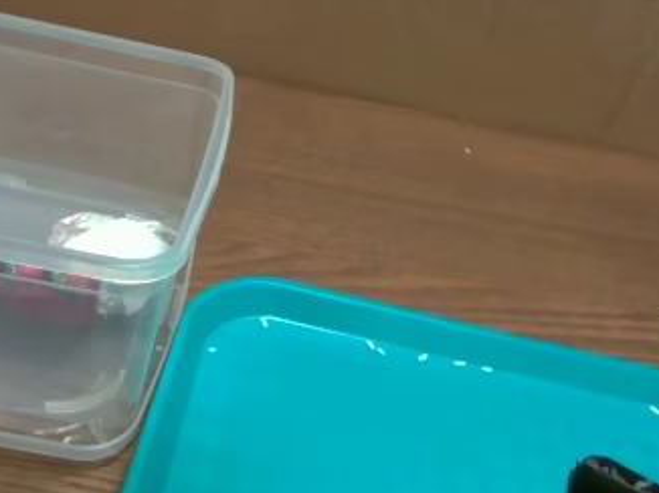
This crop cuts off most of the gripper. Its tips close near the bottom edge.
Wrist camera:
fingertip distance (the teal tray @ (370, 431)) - 22.2 centimetres
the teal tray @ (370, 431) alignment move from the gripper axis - right: 5.5 centimetres, down: 13.7 centimetres
